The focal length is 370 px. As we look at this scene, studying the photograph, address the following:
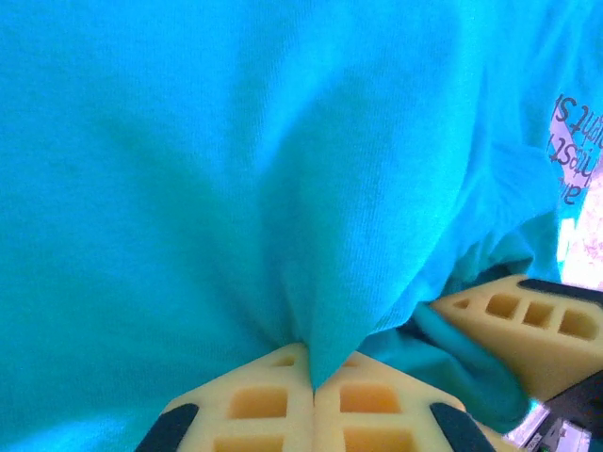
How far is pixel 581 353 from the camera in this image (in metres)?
0.116

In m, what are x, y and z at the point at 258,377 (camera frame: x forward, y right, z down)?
(0.073, -0.009, 0.030)

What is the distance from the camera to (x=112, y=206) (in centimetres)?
8.2

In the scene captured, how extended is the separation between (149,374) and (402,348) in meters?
0.085

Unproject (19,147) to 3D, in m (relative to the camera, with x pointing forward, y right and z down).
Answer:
(0.071, -0.056, -0.015)

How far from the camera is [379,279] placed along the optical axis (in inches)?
3.25

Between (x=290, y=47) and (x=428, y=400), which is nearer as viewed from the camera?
(x=428, y=400)

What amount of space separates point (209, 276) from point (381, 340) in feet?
0.216

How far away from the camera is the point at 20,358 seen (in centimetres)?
7.8

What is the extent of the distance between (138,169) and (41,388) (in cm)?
5.3

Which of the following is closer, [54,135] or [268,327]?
[54,135]

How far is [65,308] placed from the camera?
0.267 feet

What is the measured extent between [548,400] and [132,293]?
158mm

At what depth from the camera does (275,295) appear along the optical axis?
99 mm

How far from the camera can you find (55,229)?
7.7 centimetres

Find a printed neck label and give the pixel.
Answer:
(575, 156)

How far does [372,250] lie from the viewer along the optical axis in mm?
83
